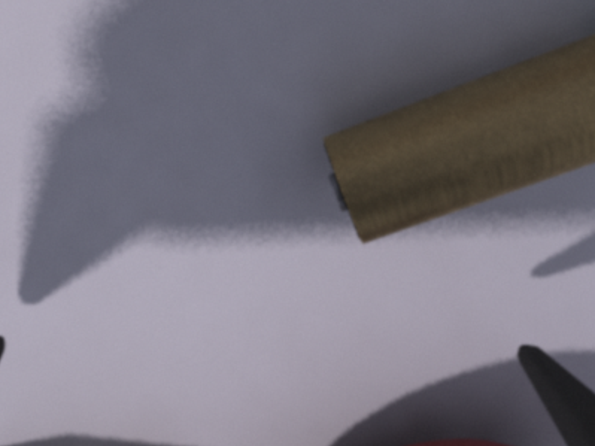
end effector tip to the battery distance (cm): 7
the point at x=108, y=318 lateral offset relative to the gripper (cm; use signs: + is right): -3
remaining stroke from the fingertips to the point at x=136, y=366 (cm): 2
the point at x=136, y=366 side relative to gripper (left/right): left
